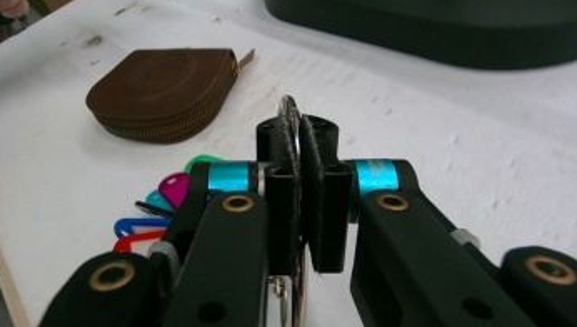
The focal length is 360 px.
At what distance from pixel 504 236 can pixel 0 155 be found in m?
0.367

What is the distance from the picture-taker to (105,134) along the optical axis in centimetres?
27.8

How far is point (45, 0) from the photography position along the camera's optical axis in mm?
1579

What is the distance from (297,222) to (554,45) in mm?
203

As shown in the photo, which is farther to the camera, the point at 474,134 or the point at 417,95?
the point at 417,95

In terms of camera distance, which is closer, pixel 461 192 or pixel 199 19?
pixel 461 192

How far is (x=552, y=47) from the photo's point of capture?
209 millimetres

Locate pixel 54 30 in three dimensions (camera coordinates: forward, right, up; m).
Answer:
(0.458, -0.310, 0.176)

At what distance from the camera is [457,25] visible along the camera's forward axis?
21.7 cm

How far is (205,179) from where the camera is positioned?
3.64 inches

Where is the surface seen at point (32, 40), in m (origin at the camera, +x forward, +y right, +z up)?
(0.454, -0.337, 0.162)

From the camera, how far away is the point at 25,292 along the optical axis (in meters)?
0.196

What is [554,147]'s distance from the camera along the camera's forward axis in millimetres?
185

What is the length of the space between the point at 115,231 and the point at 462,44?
236 millimetres

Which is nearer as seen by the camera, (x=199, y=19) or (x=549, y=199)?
(x=549, y=199)

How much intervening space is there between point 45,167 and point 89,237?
0.316 feet

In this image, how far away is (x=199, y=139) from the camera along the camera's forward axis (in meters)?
0.248
